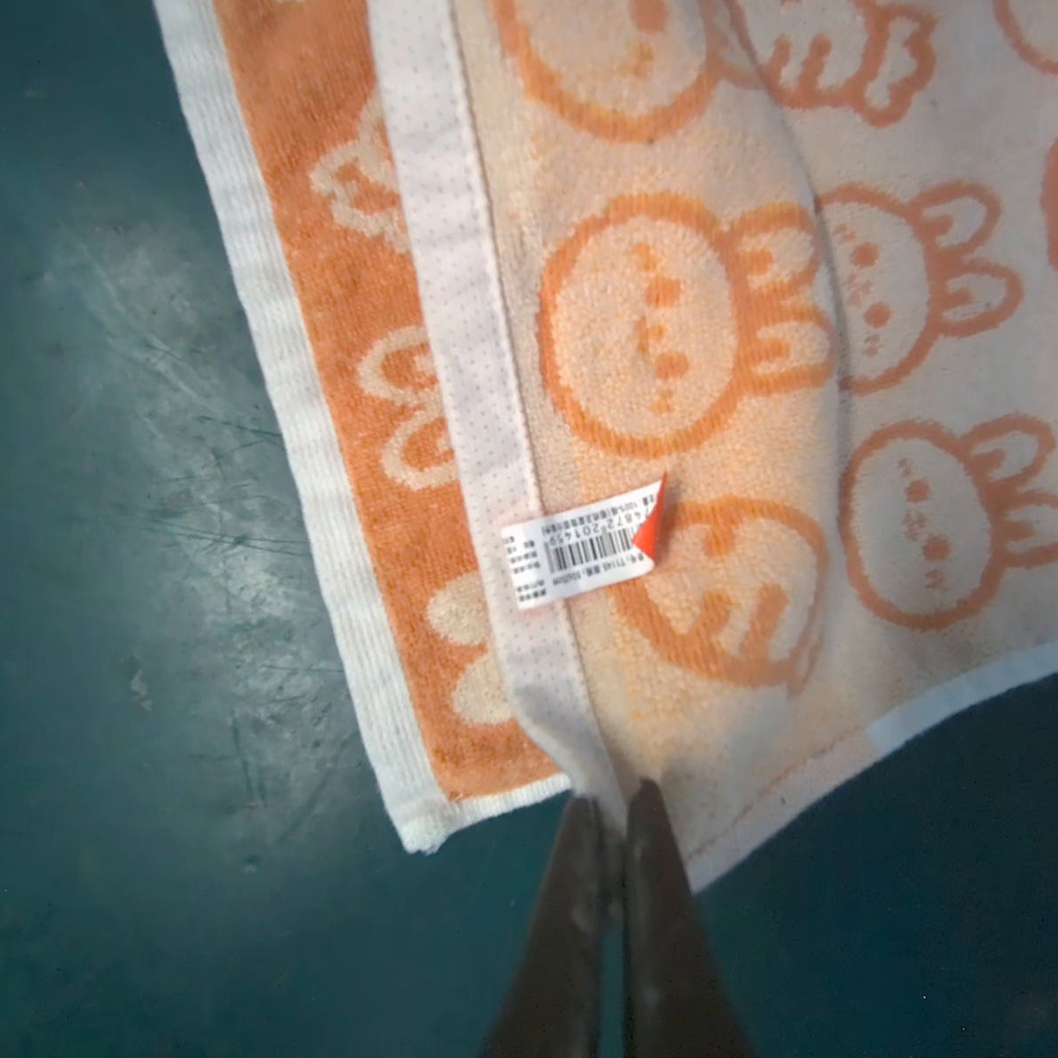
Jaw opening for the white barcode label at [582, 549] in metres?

It measures about 0.016 metres.

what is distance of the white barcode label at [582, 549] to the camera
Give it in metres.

0.120 metres from the camera.

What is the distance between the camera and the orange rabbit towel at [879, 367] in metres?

Maybe 0.137 metres.

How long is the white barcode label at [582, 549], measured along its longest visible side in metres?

About 0.032 metres, I think.

